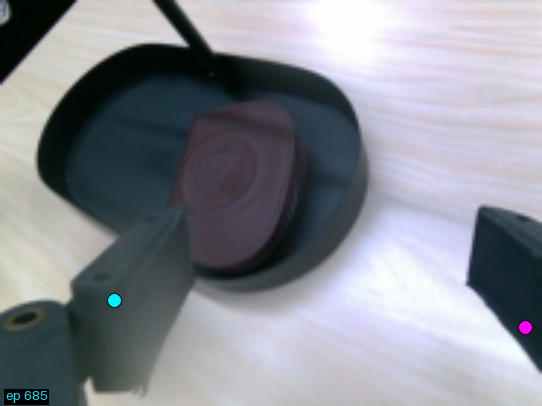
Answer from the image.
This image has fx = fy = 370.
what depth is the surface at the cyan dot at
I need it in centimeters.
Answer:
6.7 centimetres, roughly.
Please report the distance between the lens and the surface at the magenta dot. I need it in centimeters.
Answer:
Somewhere near 7.5 centimetres.
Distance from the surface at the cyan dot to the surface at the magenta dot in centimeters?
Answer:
It comes to 8.4 centimetres.
